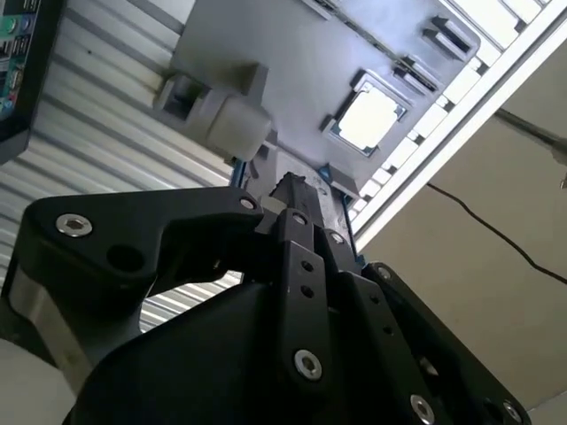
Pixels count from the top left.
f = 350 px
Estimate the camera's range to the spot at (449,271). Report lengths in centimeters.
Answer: 163.3 centimeters
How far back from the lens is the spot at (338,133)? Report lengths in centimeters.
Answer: 33.4 centimeters
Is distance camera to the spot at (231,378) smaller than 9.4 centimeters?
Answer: yep
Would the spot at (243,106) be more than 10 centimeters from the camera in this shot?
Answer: yep
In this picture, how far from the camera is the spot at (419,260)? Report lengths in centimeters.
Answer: 158.4 centimeters
